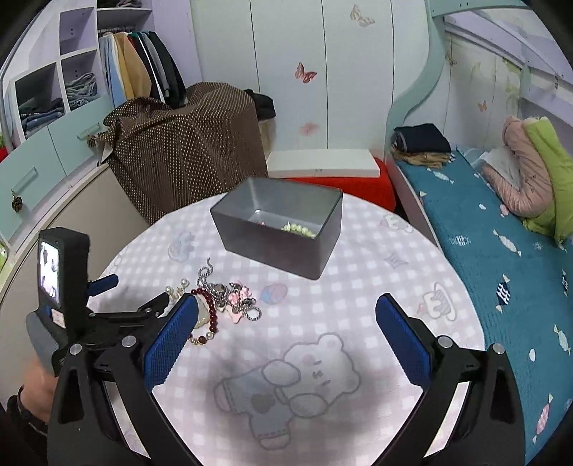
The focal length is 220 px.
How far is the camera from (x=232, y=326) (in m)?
0.218

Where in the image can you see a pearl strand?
(299, 228)

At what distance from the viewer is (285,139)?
1316mm

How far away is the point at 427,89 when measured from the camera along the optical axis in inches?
35.22

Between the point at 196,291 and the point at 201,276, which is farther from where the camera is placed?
the point at 201,276

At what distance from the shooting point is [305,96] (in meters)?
1.108

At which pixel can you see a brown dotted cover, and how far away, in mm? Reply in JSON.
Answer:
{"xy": [186, 143], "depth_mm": 592}

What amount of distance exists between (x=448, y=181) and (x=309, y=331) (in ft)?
3.541

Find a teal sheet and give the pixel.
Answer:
(501, 258)

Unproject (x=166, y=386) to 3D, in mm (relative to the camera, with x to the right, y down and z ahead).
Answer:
(-124, 159, 163)

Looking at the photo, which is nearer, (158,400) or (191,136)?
(158,400)

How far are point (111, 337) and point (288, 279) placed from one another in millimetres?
201

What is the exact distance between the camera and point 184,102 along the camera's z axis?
1.037 metres

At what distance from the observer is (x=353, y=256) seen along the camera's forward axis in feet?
0.892

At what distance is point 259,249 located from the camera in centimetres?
26.1

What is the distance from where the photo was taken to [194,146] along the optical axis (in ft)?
1.978

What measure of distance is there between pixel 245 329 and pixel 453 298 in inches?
9.56

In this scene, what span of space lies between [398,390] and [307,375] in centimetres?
8.8

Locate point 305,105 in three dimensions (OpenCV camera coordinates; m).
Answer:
(0.113, -0.754, 1.148)

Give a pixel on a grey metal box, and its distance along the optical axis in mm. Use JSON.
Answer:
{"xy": [276, 233], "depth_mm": 226}

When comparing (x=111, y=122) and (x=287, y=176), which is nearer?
(x=111, y=122)
